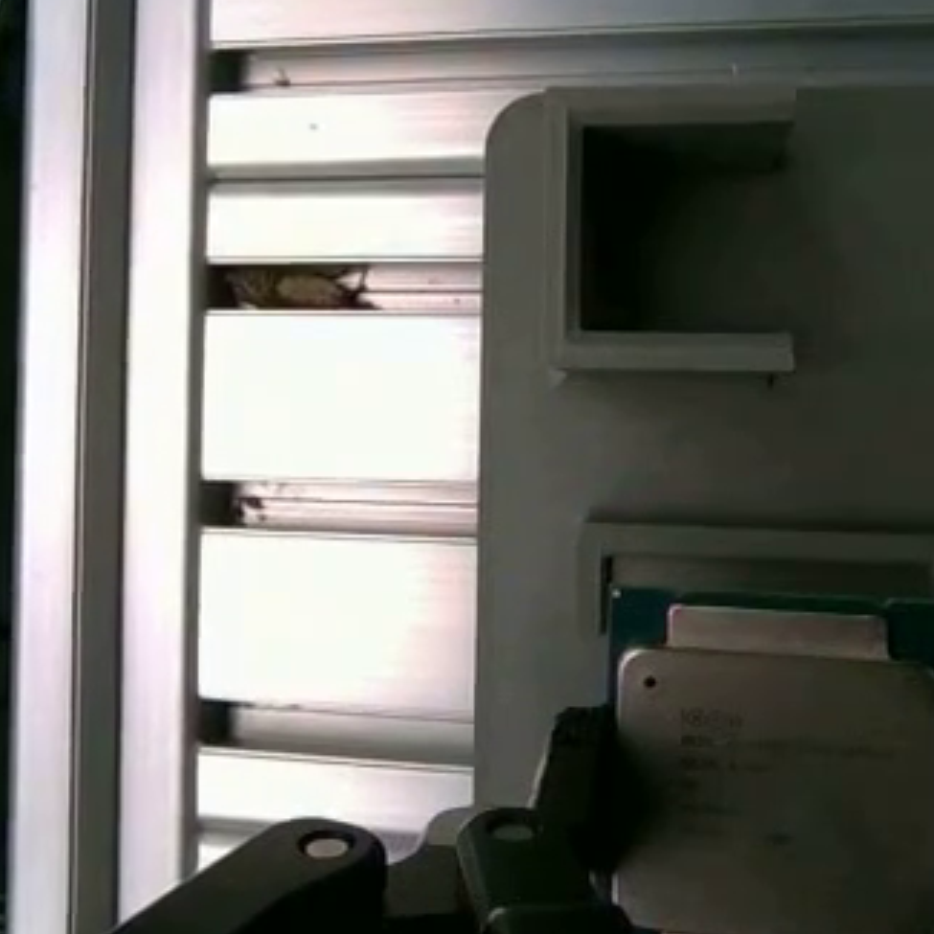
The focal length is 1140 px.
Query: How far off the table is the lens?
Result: around 19.5 cm
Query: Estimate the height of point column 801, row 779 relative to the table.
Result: around 6.3 cm
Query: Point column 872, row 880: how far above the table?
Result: around 6.4 cm
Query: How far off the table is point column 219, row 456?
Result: around 0.0 cm
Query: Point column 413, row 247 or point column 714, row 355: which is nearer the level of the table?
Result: point column 413, row 247
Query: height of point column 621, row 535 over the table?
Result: around 1.7 cm
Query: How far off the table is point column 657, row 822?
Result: around 6.4 cm
